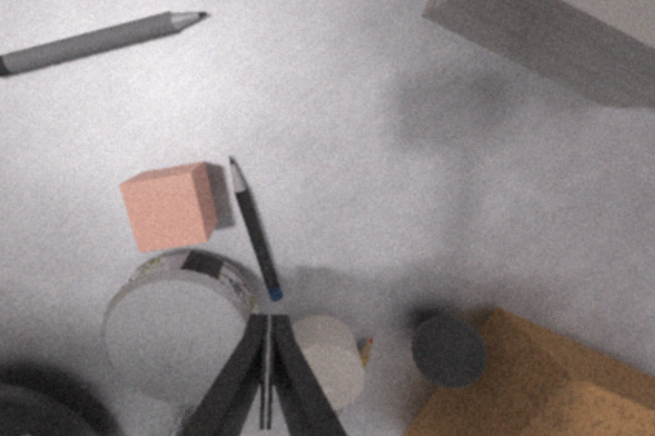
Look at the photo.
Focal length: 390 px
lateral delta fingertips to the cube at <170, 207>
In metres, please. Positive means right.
-0.047
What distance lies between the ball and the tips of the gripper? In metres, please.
0.106
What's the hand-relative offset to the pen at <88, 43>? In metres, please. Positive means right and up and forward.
-0.086, +0.119, +0.060
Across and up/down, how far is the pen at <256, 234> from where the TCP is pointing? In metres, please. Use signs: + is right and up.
-0.008, +0.024
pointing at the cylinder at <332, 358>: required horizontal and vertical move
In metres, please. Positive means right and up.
+0.034, -0.040
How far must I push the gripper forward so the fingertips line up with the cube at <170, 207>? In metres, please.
0.034
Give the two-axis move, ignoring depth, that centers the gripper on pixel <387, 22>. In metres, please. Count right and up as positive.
+0.056, +0.130
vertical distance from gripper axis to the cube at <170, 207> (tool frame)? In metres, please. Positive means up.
+0.047
